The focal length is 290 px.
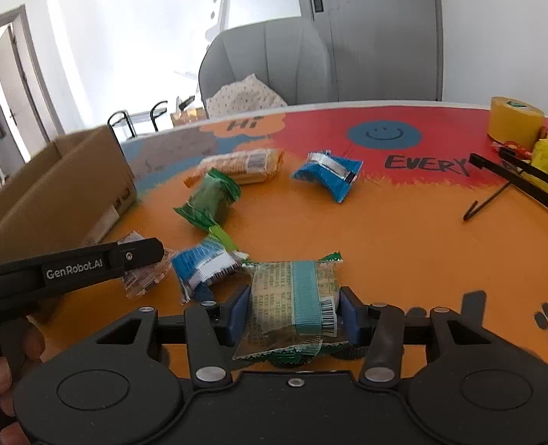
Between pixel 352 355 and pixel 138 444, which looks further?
pixel 352 355

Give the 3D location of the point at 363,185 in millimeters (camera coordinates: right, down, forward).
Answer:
(83, -34, 257)

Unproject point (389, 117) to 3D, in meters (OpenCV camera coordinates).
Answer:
(0.163, -0.151, 0.368)

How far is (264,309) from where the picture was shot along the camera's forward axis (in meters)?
0.123

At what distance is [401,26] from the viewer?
133.9 cm

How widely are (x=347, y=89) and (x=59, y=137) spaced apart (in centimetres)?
178.7

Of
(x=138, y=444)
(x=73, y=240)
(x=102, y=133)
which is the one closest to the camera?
(x=138, y=444)

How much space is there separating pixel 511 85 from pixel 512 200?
946mm

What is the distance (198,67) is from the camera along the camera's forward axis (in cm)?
174.5

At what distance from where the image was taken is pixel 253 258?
0.217 m

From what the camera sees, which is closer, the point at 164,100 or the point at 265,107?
the point at 265,107

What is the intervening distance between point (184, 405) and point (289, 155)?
12.00 inches

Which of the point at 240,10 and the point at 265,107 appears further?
the point at 240,10

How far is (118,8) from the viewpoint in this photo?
1.505 metres

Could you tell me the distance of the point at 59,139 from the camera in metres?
0.306

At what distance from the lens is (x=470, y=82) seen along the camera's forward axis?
3.500ft

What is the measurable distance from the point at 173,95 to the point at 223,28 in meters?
0.546

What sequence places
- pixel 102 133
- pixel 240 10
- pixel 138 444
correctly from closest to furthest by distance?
pixel 138 444
pixel 102 133
pixel 240 10

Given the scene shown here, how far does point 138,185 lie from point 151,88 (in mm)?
2051

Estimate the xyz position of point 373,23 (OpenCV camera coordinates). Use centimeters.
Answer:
(58.3, -122.5, 137.6)

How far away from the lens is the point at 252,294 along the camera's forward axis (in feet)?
0.426

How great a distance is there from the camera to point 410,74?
1534 mm

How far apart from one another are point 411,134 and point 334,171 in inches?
6.21
